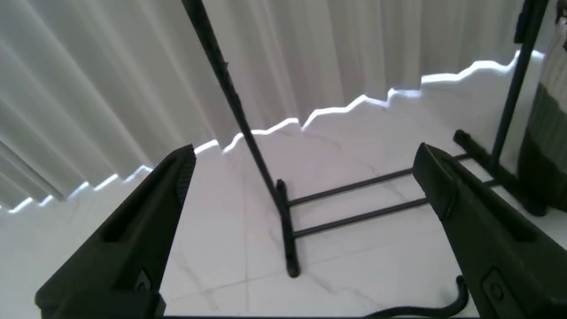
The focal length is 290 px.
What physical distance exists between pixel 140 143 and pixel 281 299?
105.8 cm

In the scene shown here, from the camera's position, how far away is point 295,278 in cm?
87.1

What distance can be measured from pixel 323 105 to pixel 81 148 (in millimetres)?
1236

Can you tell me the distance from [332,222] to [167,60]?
0.96 metres

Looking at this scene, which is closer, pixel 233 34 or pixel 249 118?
pixel 233 34

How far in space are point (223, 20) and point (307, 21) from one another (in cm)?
35.3

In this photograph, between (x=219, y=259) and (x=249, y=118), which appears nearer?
(x=219, y=259)

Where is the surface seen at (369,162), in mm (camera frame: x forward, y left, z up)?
(1158, -355, -4)

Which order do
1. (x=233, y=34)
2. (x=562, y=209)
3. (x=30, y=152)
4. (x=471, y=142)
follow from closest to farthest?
(x=562, y=209) < (x=471, y=142) < (x=233, y=34) < (x=30, y=152)

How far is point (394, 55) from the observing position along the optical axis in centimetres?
133.2

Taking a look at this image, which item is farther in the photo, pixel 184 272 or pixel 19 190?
pixel 19 190

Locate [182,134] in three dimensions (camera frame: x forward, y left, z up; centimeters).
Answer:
(146.7, 51.2, 14.0)

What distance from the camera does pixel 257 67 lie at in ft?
4.29

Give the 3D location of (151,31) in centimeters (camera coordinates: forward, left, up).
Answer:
(114.6, 52.5, 52.6)

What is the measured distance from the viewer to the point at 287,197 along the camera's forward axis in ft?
3.73

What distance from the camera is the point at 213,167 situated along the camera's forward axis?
1415 millimetres

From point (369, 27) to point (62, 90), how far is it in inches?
53.61

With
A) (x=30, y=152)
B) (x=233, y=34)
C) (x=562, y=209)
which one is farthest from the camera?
(x=30, y=152)

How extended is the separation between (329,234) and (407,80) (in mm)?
906

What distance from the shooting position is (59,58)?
1147 mm

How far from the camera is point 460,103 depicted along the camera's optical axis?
1290mm

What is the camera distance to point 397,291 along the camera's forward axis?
76.8 centimetres

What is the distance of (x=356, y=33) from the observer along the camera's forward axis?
126.5 cm
